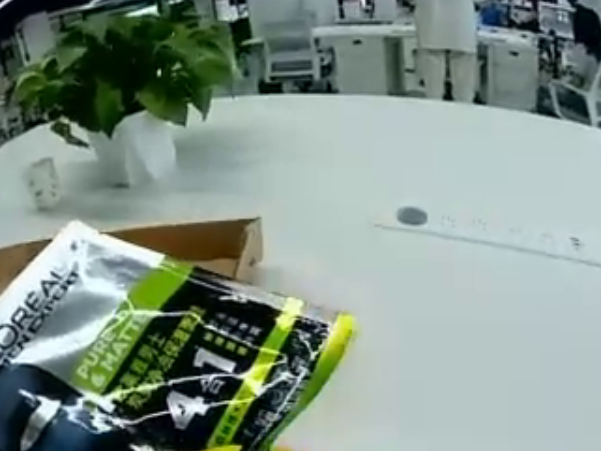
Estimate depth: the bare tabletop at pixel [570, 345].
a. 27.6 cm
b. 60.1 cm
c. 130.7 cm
a
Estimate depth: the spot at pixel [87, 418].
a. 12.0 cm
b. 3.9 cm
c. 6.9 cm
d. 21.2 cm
a
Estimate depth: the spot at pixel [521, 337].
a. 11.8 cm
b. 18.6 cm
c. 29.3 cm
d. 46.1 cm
c
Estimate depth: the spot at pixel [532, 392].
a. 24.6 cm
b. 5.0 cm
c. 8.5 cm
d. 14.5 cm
a
